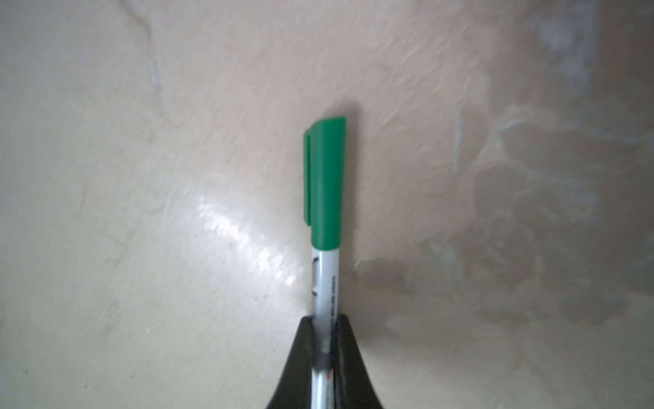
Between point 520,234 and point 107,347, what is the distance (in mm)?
209

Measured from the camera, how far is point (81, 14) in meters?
0.09

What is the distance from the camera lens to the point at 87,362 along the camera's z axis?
13.6 cm

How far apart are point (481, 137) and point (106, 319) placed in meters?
0.20

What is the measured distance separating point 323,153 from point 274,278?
5.8 centimetres

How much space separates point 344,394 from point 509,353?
75 mm

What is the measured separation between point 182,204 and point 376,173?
0.09 metres

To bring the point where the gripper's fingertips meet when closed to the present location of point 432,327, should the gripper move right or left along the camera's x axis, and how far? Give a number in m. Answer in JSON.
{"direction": "right", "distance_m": 0.046}

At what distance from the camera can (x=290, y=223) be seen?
9.6cm

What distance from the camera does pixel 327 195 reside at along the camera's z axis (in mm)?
78

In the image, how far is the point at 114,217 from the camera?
111 mm

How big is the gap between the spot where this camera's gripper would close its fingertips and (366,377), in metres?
0.03

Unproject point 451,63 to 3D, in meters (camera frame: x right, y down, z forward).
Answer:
(0.042, -0.042, 0.075)

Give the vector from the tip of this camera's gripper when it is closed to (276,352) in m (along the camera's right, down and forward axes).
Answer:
(-0.022, 0.018, 0.017)

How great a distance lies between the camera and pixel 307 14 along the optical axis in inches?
3.10

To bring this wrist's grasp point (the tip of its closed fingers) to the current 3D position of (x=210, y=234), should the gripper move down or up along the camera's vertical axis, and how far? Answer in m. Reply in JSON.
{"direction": "up", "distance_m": 0.036}

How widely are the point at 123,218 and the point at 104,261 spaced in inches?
1.08

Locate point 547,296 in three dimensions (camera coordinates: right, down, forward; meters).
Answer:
(0.082, 0.033, 0.084)

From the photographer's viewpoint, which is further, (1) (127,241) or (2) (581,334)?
(1) (127,241)

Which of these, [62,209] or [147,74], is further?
[62,209]

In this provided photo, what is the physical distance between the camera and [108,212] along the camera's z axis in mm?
111

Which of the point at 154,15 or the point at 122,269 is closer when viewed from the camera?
the point at 154,15

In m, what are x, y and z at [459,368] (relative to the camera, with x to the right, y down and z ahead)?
(0.057, 0.066, 0.096)

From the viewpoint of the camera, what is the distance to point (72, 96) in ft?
0.33

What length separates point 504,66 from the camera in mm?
73
